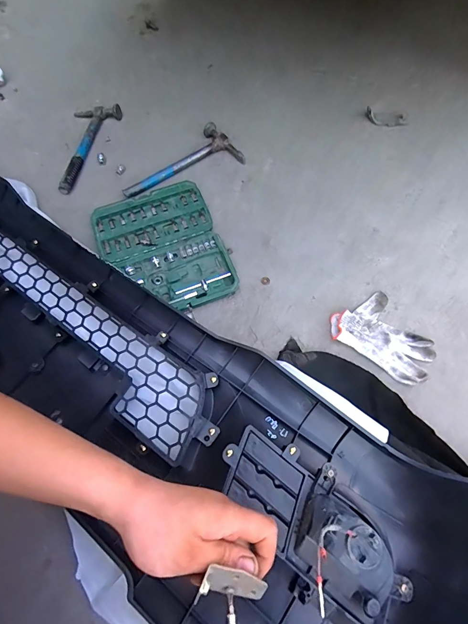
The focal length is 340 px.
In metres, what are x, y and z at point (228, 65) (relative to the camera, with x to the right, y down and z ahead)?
(-0.014, -0.699, 0.957)

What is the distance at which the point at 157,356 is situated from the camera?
0.546 meters

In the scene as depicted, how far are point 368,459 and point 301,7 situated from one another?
4.841 feet

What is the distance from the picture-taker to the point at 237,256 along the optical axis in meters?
0.682

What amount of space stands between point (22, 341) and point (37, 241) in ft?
0.612

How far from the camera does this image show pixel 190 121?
2.843ft

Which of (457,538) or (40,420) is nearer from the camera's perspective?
(40,420)

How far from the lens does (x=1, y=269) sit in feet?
1.988

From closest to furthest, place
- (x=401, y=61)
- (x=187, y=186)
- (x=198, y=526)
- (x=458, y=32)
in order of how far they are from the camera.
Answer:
1. (x=198, y=526)
2. (x=187, y=186)
3. (x=401, y=61)
4. (x=458, y=32)

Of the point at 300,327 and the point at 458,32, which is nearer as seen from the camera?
the point at 300,327

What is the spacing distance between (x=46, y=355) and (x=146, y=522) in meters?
0.419

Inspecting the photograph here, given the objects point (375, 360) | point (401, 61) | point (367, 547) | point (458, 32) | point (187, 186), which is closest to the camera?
point (367, 547)

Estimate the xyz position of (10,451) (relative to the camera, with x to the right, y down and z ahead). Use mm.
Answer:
(-189, 119, 290)

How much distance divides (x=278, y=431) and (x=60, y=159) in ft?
2.482

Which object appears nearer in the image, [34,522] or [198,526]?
[198,526]

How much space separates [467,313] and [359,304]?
0.658 ft

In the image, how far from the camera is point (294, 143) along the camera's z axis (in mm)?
845

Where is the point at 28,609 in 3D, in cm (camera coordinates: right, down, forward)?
(-28.8, 41.8, 47.9)

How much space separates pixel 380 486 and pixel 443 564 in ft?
0.330

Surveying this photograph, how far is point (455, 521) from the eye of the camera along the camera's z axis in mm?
405

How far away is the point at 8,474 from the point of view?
29.0cm

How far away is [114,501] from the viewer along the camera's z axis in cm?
29.2

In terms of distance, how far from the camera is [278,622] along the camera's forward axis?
41.2cm
